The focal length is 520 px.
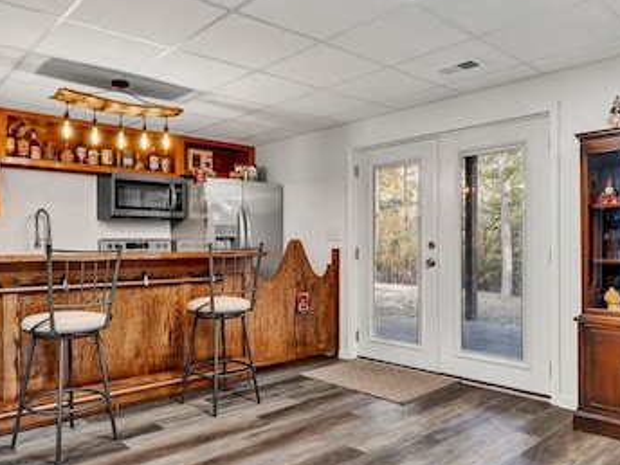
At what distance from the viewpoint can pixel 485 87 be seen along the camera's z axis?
440cm

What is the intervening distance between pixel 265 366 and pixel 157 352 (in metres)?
1.27

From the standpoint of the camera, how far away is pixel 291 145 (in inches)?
247

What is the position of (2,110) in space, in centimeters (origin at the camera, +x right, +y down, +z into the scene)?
(-295, -116, 487)

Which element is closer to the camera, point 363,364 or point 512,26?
point 512,26

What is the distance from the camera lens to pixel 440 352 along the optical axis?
15.7 ft

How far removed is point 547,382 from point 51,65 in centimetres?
440

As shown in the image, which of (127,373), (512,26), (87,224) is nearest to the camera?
(512,26)

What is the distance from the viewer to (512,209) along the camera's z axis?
433cm

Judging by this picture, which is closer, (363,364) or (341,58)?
(341,58)

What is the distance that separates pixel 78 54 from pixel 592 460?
405 centimetres

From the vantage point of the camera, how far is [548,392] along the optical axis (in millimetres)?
4054

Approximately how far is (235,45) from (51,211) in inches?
121

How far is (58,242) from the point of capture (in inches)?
210

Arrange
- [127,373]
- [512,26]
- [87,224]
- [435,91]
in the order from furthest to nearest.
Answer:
1. [87,224]
2. [435,91]
3. [127,373]
4. [512,26]

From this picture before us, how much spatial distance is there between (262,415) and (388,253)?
2.23 m

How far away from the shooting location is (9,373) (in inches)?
127

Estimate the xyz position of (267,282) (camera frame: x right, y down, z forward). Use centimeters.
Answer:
(-40, 46, 476)

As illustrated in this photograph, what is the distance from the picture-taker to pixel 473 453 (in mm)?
3015

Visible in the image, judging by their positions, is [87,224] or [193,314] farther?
[87,224]

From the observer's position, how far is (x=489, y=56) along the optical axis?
3.68 metres

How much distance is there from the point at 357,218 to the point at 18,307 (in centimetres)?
325

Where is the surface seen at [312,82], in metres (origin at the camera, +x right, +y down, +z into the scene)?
(0.01, -1.18, 4.14)
